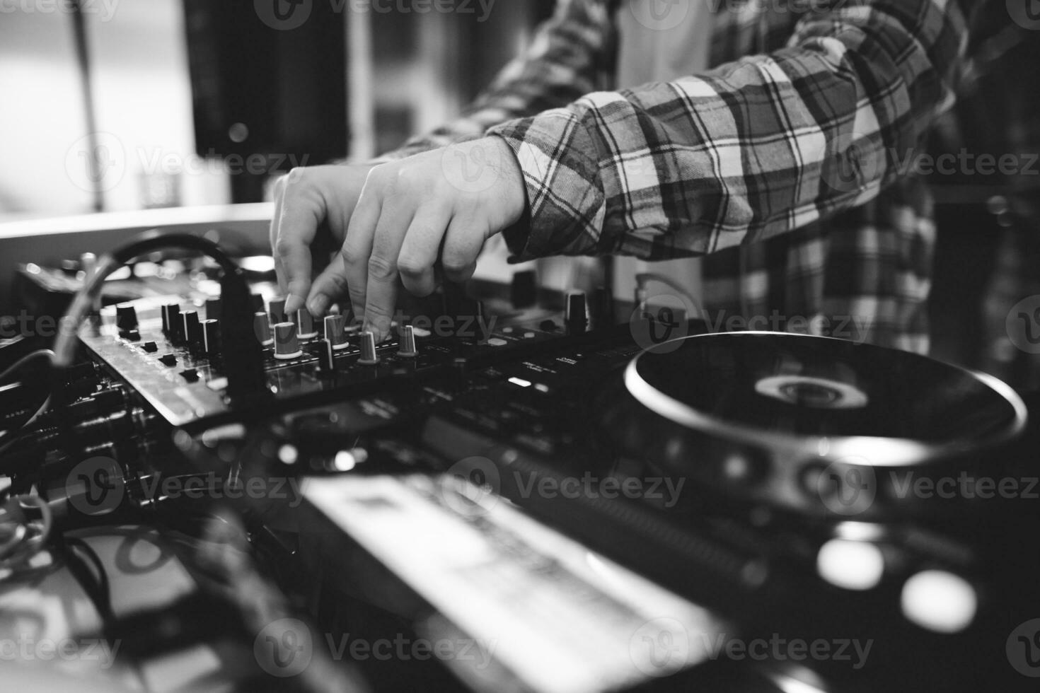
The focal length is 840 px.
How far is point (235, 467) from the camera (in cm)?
40.8
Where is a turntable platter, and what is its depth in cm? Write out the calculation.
Position in the image: (808, 420)
Edge pixels: (602, 404), (1017, 432)
Span in pixels = √((1017 − 602)² + (432 − 404)²) = 416 px
Real span ≈ 20.6 cm
Depth = focal length × real span / span in pixels = 840 × 20.6 / 416 = 41.6 cm
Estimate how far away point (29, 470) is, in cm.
44.0
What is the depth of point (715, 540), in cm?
34.0
